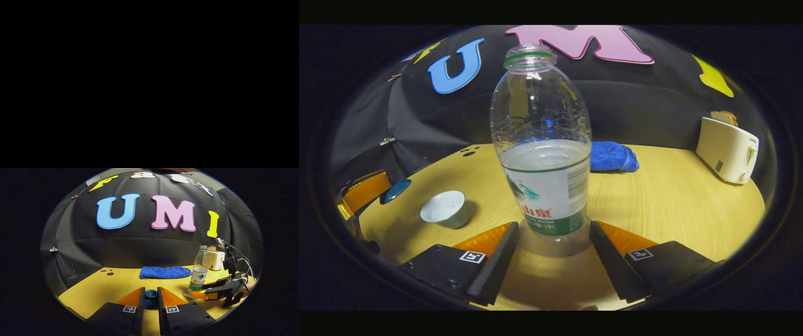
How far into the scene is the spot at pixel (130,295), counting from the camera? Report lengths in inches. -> 4.0 inches.
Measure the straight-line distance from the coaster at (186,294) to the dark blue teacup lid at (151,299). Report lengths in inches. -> 8.9 inches.
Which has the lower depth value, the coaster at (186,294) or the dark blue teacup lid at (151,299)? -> The dark blue teacup lid.
